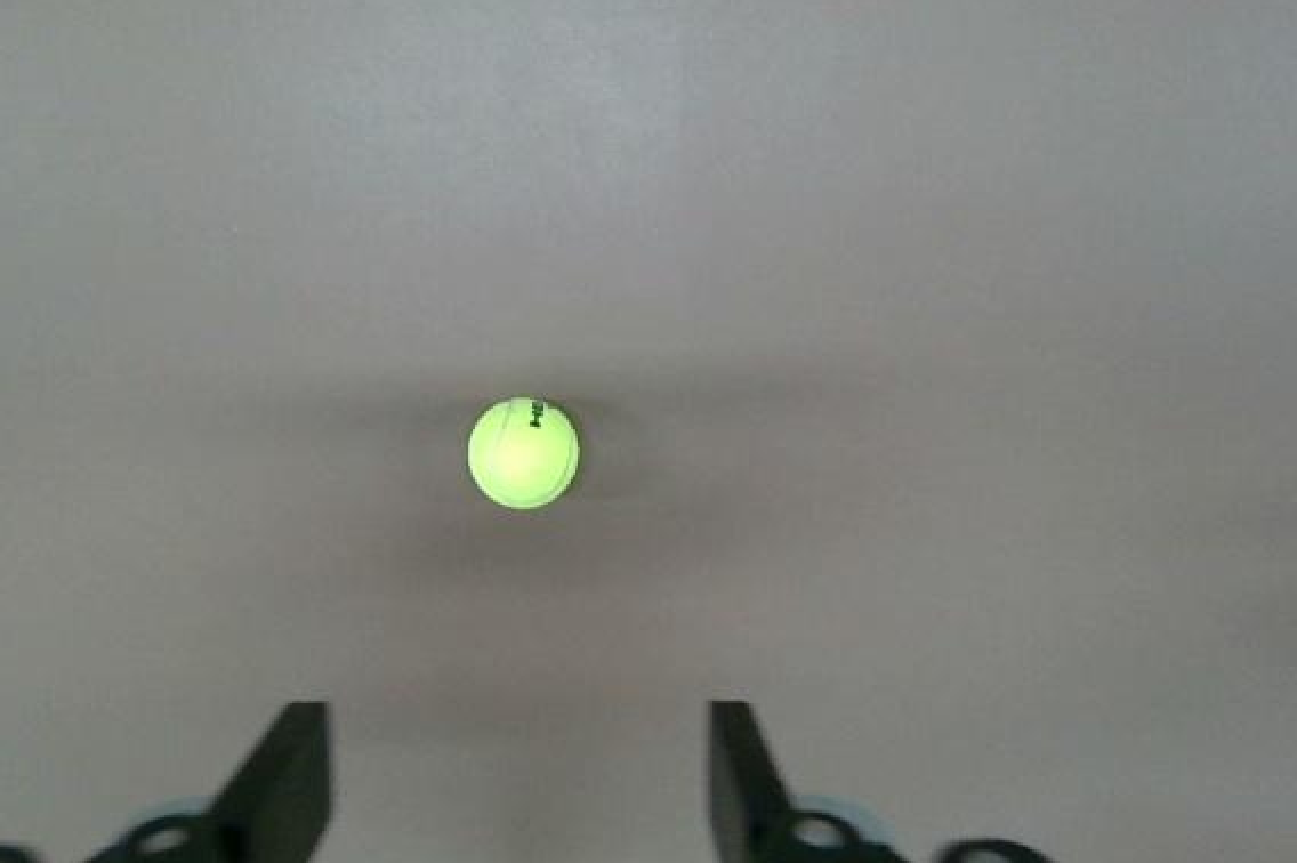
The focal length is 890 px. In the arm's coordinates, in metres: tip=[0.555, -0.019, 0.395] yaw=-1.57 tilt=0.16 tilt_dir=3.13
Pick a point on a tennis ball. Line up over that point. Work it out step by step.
Tennis ball: at (524, 439)
Going straight down, the gripper lands at: (556, 345)
Gap right in the picture ≈ -0.019 m
Gap up in the picture ≈ -0.041 m
Picture right, in the arm's axes = (cos(yaw), sin(yaw)) = (cos(-1.57), sin(-1.57)) = (0.001, -1.000)
Picture up, in the arm's axes = (-sin(yaw), cos(yaw)) = (1.000, 0.001)
Move = gap right × picture right + gap up × picture up = -0.019 × (0.001, -1.000) + (-0.041) × (1.000, 0.001) = (-0.041, 0.019) m
New position = tip + move = (0.555, -0.019) + (-0.041, 0.019) = (0.514, 0.000) m
Distance to move = √((-0.041)² + 0.019²) = 0.045 m
Already lined up (within 0.02 m)? 0.045 ≥ 0.02, so no
